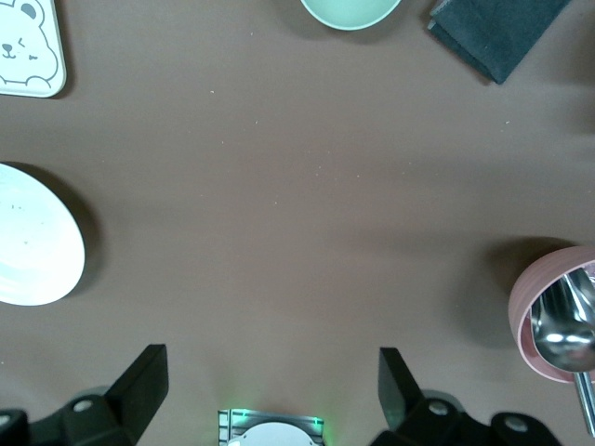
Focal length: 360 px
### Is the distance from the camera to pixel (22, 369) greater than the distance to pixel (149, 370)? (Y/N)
Y

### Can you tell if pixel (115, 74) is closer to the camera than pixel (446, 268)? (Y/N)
Y

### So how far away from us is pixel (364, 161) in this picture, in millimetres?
Approximately 475 millimeters

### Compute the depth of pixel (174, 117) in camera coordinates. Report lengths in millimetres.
Approximately 462 millimeters

